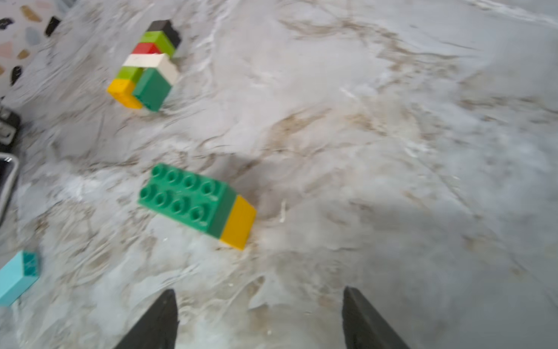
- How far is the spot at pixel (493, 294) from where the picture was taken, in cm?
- Around 15.2 centimetres.
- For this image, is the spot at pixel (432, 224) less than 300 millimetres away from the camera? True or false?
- True
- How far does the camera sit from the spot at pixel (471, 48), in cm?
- 21.3 centimetres, roughly.
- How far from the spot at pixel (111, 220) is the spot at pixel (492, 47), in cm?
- 37.1 centimetres or so.
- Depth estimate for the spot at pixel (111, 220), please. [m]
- Maybe 0.253 metres.
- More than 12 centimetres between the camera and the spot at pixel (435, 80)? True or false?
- True
